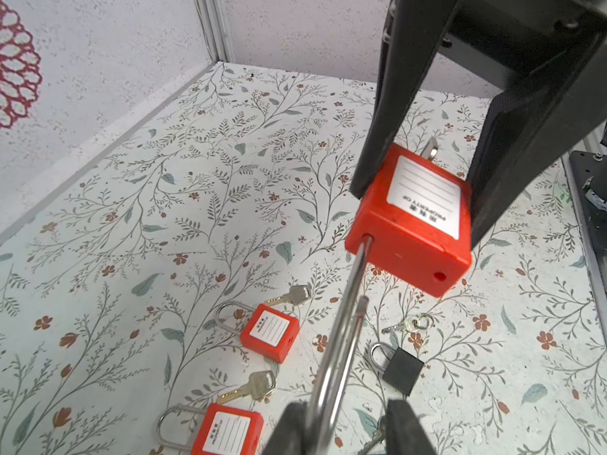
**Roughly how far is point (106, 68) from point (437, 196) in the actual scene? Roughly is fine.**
68 cm

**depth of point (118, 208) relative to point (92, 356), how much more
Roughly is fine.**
14 cm

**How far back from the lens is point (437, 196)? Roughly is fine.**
12 cm

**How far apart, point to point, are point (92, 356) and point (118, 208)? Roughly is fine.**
21 cm

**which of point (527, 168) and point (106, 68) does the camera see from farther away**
point (106, 68)

